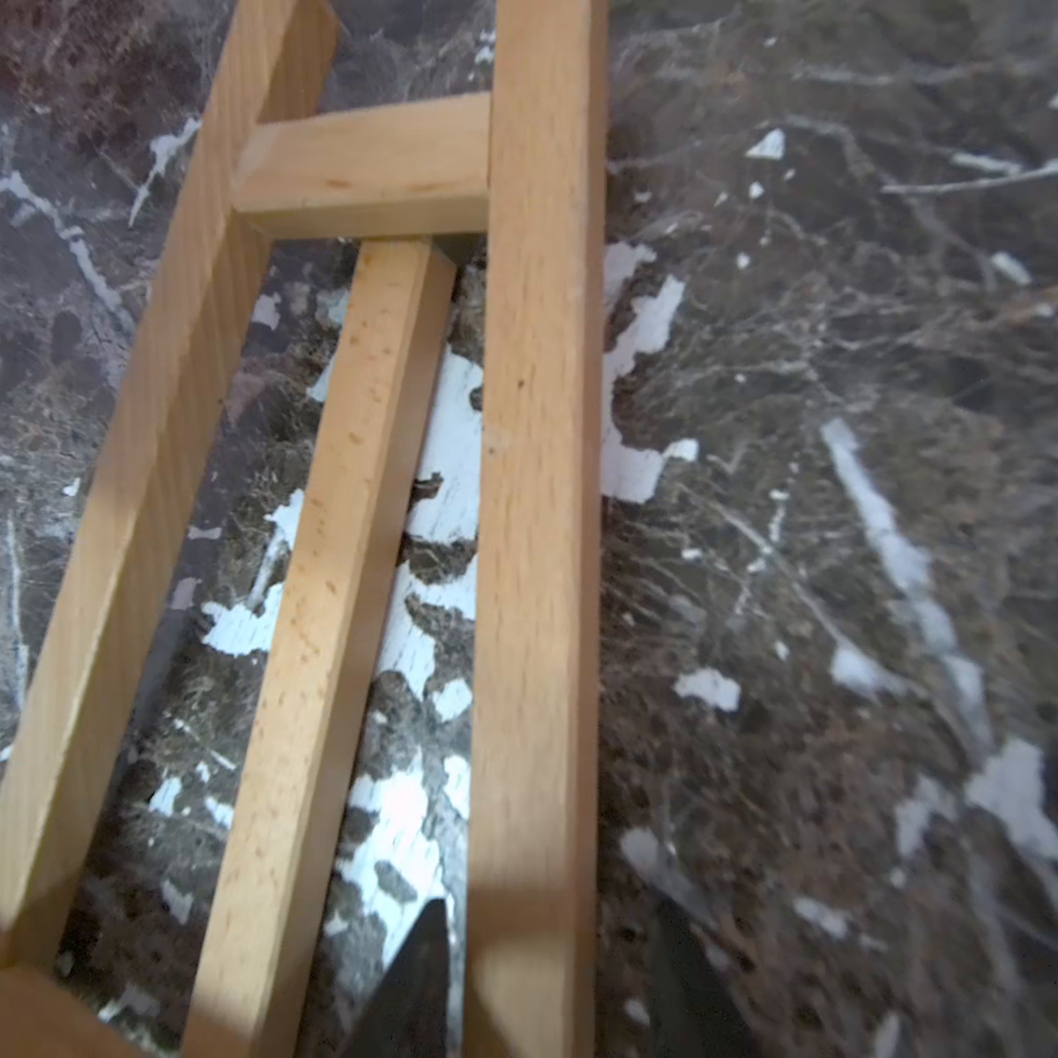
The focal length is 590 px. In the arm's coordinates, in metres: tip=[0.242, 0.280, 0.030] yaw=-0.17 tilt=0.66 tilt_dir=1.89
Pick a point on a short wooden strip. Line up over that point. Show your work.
Short wooden strip: at (383, 170)
Going straight down, the gripper lands at: (547, 868)
Gap right in the picture ≈ -0.033 m
Gap up in the picture ≈ 0.118 m
Picture right, in the arm's axes = (cos(yaw), sin(yaw)) = (cos(-0.17), sin(-0.17)) = (0.986, -0.169)
Picture up, in the arm's axes = (-sin(yaw), cos(yaw)) = (0.169, 0.986)
Move = gap right × picture right + gap up × picture up = -0.033 × (0.986, -0.169) + 0.118 × (0.169, 0.986) = (-0.013, 0.122) m
Goal = tip + move = (0.242, 0.280) + (-0.013, 0.122) = (0.229, 0.402) m
Distance to move = √((-0.013)² + 0.122²) = 0.123 m
Lined up already (within 0.02 m)? 0.123 ≥ 0.02, so no
